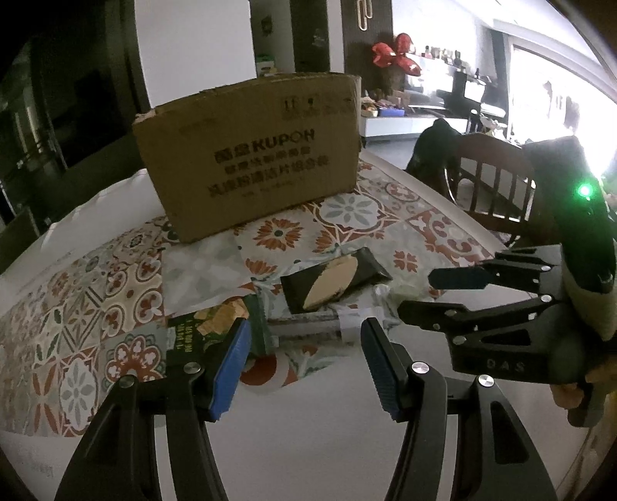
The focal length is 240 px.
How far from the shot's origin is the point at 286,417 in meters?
0.131

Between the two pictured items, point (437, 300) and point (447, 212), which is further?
point (447, 212)

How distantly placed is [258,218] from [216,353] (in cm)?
20.2

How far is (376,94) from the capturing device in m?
1.937

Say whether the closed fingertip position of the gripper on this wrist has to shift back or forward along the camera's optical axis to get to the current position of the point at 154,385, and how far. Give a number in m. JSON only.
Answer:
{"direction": "back", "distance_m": 0.065}

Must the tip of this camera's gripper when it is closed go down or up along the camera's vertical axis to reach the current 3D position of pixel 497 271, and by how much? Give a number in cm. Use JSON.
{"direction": "up", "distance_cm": 2.8}

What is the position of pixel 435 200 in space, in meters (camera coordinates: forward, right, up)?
(0.281, 0.177, 0.084)

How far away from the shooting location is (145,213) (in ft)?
1.027

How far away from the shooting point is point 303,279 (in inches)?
7.61

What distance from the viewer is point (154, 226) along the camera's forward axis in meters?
0.286

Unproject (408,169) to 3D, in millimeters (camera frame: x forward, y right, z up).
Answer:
(459, 226, 203)

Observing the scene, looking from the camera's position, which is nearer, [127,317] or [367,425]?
[367,425]

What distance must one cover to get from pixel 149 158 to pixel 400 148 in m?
2.635

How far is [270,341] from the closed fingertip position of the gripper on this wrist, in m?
0.039

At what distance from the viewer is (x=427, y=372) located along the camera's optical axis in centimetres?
6.9

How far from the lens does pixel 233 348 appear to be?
0.299 feet

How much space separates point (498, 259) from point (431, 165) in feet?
1.046

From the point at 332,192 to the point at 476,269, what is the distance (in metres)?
0.192

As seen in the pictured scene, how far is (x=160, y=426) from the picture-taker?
0.392 feet

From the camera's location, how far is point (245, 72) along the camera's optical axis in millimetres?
944

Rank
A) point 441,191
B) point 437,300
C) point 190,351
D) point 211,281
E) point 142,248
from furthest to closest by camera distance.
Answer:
point 441,191, point 142,248, point 211,281, point 437,300, point 190,351

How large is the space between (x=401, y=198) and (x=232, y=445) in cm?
31.7

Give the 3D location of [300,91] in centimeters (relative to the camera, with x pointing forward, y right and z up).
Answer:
(17.9, -0.4, 15.8)

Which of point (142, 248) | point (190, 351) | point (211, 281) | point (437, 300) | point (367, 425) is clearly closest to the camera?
point (367, 425)

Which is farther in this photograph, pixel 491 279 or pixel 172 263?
pixel 172 263

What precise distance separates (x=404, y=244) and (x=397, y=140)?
2.733 metres

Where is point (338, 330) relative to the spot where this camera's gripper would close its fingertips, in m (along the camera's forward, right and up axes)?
(0.026, 0.022, -0.012)
